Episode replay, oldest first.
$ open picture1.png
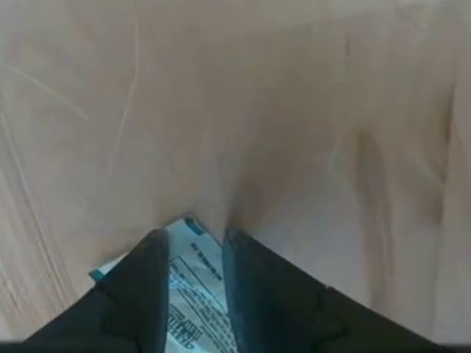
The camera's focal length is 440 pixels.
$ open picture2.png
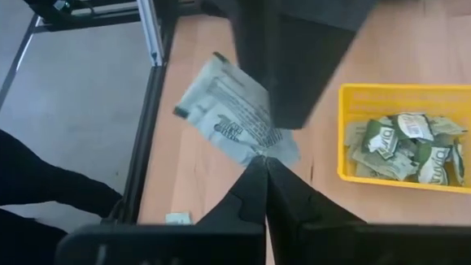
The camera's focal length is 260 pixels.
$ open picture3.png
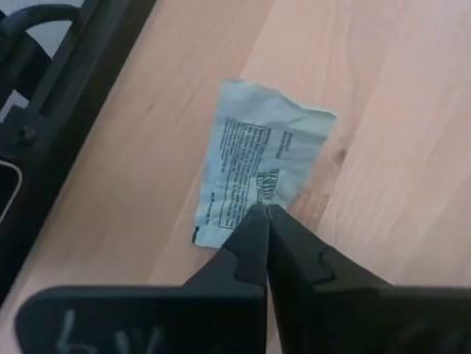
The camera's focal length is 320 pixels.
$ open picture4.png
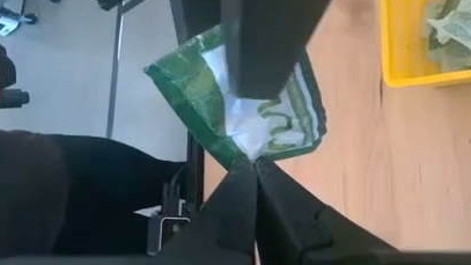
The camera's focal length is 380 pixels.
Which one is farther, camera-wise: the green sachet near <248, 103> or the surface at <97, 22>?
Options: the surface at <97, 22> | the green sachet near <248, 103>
the surface at <97, 22>
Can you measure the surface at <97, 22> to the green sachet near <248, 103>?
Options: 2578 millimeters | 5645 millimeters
2578 millimeters
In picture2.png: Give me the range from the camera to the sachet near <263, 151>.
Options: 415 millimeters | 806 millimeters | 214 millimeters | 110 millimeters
110 millimeters
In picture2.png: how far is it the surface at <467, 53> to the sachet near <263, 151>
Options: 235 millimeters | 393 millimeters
393 millimeters
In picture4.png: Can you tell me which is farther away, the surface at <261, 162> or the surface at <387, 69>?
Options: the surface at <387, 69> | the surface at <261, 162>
the surface at <387, 69>
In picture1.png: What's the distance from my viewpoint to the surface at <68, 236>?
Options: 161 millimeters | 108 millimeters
108 millimeters
